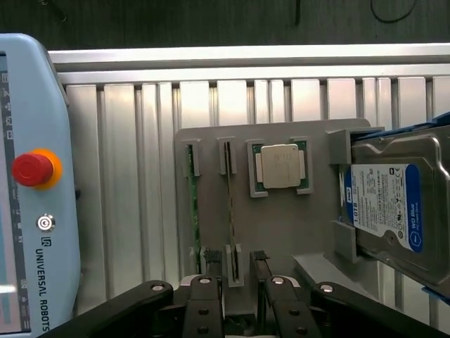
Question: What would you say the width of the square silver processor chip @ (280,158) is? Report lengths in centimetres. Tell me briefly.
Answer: For the square silver processor chip @ (280,158), the width is 3.9 cm.

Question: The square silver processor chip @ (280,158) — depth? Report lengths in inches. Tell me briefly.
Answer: The distance between the lens and the square silver processor chip @ (280,158) is 10.9 in.

